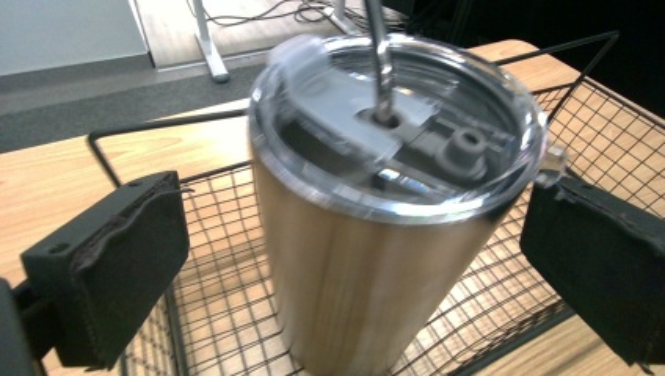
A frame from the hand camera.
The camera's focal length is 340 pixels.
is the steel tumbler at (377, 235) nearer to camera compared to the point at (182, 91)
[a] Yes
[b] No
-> a
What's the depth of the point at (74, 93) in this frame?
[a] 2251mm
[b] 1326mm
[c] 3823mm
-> b
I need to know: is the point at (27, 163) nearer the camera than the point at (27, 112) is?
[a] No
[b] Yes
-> b
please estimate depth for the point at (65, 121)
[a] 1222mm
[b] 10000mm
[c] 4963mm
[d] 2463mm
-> a
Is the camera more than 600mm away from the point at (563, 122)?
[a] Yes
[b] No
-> b
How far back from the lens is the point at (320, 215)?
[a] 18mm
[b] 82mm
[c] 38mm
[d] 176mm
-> b
